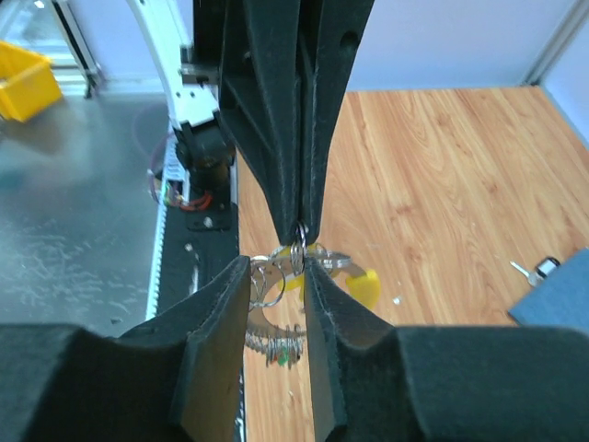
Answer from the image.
Q: Quick one: point (329, 209) or point (534, 80), which is farther out from the camera?
A: point (534, 80)
Q: how far is point (191, 144) from point (322, 169) in real life
(Unit: cm)
A: 38.7
Q: Next: point (194, 222) or point (329, 140), which is closer to the camera?
A: point (329, 140)
Q: what depth is point (322, 169) at
(Unit: cm)
A: 14.4
Q: What is the depth value of point (128, 237)? (Unit: cm)
A: 56.1
Q: What's the length of the vector from point (194, 222) to point (128, 237)? (Unit: cm)
A: 10.4
Q: What's the distance from my viewpoint to point (191, 144)? (Unit: cm)
A: 49.1
Q: Give me the direct distance from point (329, 140) to point (329, 209). (Unit: cm)
A: 47.3
